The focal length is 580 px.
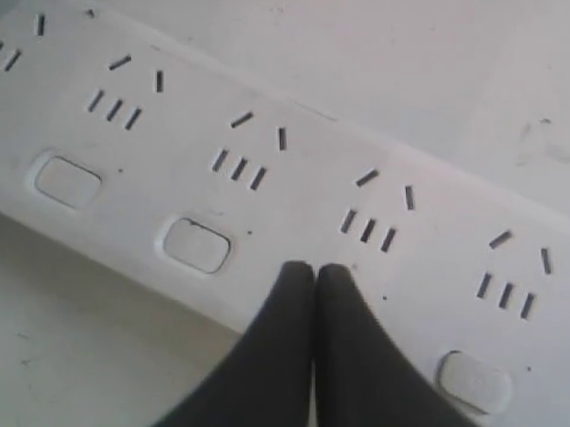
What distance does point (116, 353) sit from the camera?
7.50 inches

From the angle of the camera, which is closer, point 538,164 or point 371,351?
point 371,351

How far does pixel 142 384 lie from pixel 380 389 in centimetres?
12.2

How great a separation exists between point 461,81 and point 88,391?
0.163m

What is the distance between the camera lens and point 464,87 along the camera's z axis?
0.688 feet

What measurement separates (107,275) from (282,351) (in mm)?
120

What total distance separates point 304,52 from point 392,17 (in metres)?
0.037

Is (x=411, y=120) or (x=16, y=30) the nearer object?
(x=16, y=30)

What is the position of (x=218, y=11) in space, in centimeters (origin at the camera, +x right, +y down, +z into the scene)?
(-2.6, -7.9, 22.6)

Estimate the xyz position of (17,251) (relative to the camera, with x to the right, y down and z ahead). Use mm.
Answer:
(-89, 12, 204)

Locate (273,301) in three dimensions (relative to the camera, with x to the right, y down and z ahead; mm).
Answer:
(-2, 17, 113)

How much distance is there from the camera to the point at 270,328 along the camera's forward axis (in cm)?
10.0

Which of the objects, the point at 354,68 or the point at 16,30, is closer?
the point at 16,30

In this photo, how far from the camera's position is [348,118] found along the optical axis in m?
0.209

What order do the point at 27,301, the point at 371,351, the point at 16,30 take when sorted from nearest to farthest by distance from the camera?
the point at 371,351
the point at 16,30
the point at 27,301

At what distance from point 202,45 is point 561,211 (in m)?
0.142

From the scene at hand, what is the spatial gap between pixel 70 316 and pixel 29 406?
28 millimetres

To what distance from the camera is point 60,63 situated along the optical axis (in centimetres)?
16.3

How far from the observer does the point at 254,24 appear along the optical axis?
0.224 m

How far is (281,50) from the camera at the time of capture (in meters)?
0.219

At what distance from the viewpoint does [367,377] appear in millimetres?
87

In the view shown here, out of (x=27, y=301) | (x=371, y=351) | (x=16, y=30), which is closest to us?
(x=371, y=351)

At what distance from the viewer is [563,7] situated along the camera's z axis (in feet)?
0.713
